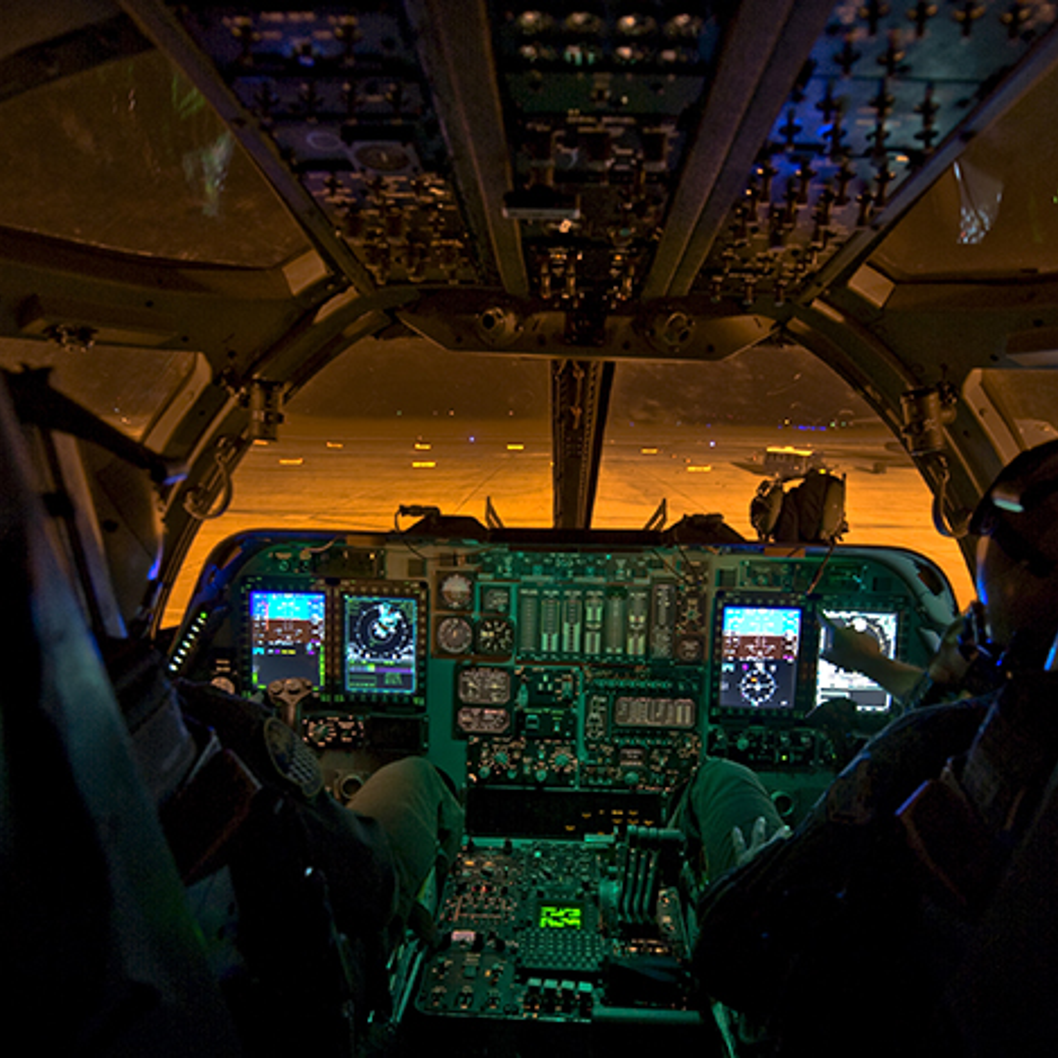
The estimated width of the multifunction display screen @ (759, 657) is 0.5 feet.
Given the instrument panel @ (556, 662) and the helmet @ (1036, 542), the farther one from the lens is the instrument panel.
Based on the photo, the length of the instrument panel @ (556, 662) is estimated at 5.2 feet.
